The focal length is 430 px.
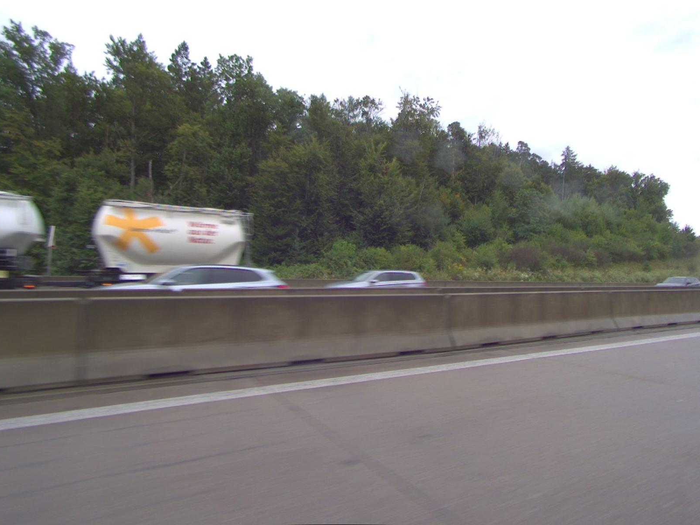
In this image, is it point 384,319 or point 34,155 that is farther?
point 34,155

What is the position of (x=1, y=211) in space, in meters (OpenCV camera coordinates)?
(-11.19, -1.56, 13.60)

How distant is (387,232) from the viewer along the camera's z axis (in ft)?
171

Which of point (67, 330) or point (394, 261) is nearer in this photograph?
point (67, 330)

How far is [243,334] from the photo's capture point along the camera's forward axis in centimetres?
626

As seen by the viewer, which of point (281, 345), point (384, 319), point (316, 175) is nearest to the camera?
point (281, 345)

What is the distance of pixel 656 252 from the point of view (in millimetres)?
74908

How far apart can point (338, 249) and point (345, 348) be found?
3438cm

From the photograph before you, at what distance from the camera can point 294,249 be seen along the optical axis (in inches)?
1930

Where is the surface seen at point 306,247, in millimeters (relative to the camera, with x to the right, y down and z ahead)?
(-5254, -1724, 50923)

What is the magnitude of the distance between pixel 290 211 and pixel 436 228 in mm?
22035

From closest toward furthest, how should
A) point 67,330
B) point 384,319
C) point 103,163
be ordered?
point 67,330
point 384,319
point 103,163

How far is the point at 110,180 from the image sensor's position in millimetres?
38814

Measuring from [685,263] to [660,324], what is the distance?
78384 millimetres

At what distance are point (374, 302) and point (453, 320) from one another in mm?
1870

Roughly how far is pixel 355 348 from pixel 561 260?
166ft

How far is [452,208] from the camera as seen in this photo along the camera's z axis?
7582 centimetres

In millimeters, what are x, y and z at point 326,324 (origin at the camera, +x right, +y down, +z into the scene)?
(-382, 973, 6995)

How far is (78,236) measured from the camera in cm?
1479

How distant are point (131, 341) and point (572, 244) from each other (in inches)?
2287

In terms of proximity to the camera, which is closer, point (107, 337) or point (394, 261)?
point (107, 337)

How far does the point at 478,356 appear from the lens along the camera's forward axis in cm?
725

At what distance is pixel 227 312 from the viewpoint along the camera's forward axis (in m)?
6.15
